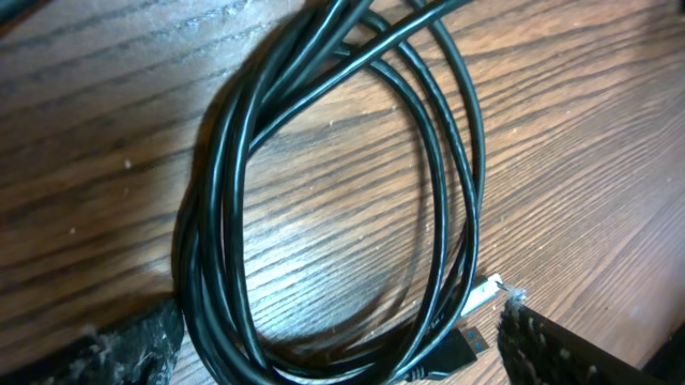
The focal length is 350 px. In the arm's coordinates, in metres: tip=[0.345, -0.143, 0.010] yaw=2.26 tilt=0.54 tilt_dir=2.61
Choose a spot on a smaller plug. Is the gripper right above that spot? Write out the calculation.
Smaller plug: pixel (455, 353)
Spot straight below the gripper: (305, 277)
Offset right in the image ≈ 0.065 m
Offset up in the image ≈ -0.048 m
Image right, in the arm's axes = (cos(yaw), sin(yaw)) = (cos(2.26), sin(2.26)) = (-0.636, 0.772)
Image up, in the arm's axes = (-sin(yaw), cos(yaw)) = (-0.772, -0.636)
Move = offset right × image right + offset up × image up = 0.065 × (-0.636, 0.772) + (-0.048) × (-0.772, -0.636) = (-0.004, 0.081) m
New position = tip + move = (0.345, -0.143) + (-0.004, 0.081) = (0.341, -0.062) m
Length of the move = √((-0.004)² + 0.081²) = 0.081 m
Lined up (within 0.02 m)? 0.081 ≥ 0.02, so no
